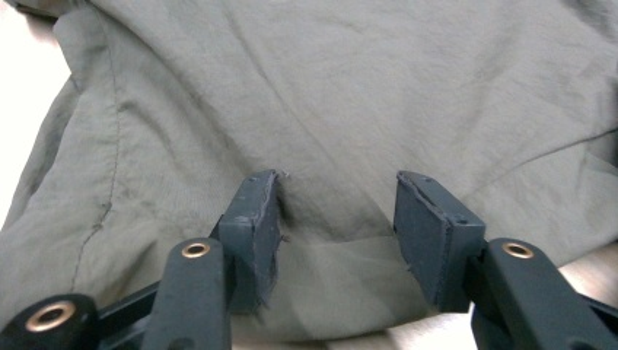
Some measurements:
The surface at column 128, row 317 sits 6.4 cm from the camera.
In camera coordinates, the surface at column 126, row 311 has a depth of 6.4 cm.
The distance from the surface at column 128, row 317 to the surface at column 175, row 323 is 2.0 cm.
